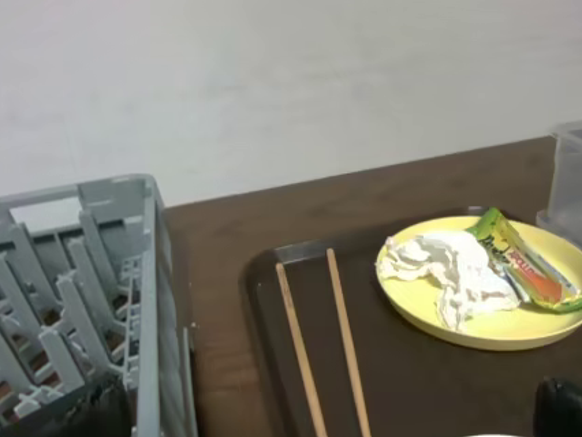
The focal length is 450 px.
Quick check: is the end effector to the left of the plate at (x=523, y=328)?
Yes

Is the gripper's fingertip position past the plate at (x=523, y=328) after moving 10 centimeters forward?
No

